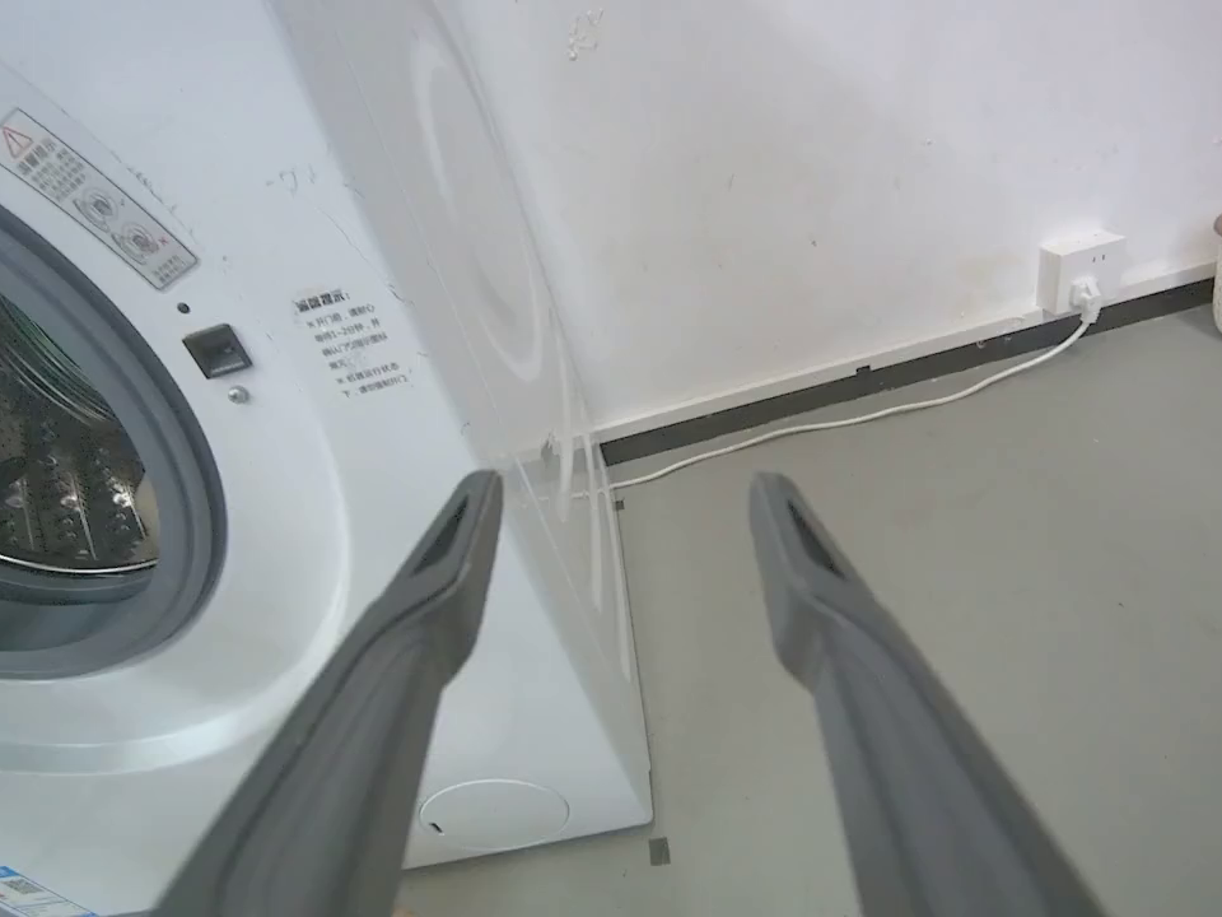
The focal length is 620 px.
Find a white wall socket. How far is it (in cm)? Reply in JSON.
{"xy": [1082, 256], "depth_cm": 79.6}
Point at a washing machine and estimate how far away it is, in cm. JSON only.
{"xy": [171, 278], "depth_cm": 25.9}
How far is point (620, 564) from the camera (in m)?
0.738
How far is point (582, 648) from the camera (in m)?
0.400
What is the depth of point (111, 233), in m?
0.248
